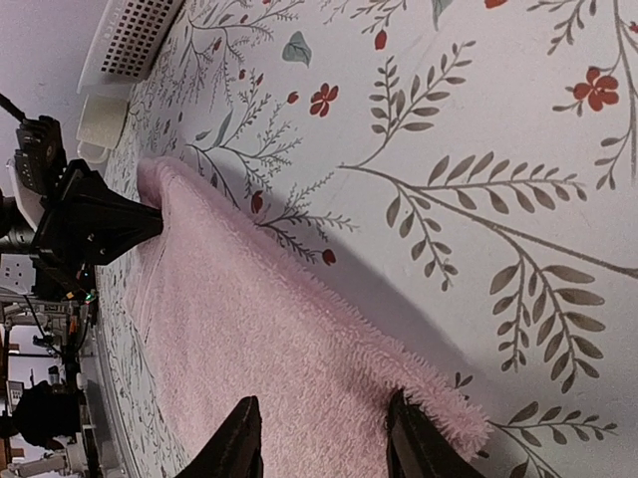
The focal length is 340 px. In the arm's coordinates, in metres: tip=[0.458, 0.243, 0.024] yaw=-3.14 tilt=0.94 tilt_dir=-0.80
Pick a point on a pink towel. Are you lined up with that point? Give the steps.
Pink towel: at (235, 323)
Going straight down, the gripper lands at: (350, 401)
Offset right in the picture ≈ -0.069 m
Offset up in the picture ≈ 0.023 m
Picture right, in the arm's axes = (cos(yaw), sin(yaw)) = (cos(-3.14), sin(-3.14)) = (-1.000, -0.002)
Picture up, in the arm's axes = (-sin(yaw), cos(yaw)) = (0.002, -1.000)
Move = offset right · picture right + offset up · picture up = -0.069 · (-1.000, -0.002) + 0.023 · (0.002, -1.000) = (0.069, -0.023) m
Target = tip + move = (0.458, 0.243) + (0.069, -0.023) = (0.527, 0.220) m
Length of the move = √(0.069² + (-0.023)²) = 0.073 m
Lined up (within 0.02 m)? 0.073 ≥ 0.02, so no
